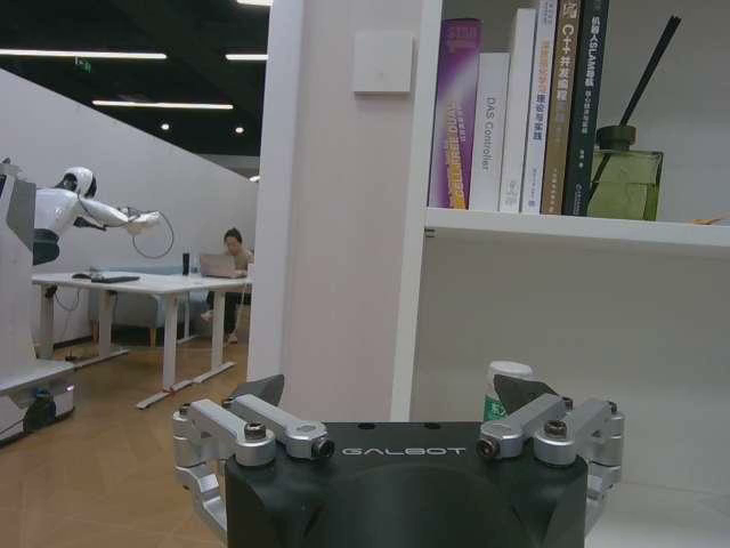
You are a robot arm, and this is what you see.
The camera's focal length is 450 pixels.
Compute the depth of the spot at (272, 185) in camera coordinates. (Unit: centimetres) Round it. about 68 cm
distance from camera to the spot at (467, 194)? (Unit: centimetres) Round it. about 47 cm
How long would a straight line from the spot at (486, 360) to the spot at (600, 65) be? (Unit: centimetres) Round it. about 39 cm
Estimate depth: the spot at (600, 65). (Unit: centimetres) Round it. about 44 cm
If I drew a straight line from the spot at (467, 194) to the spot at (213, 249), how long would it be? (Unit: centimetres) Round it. about 556 cm
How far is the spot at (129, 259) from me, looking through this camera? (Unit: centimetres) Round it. about 420 cm
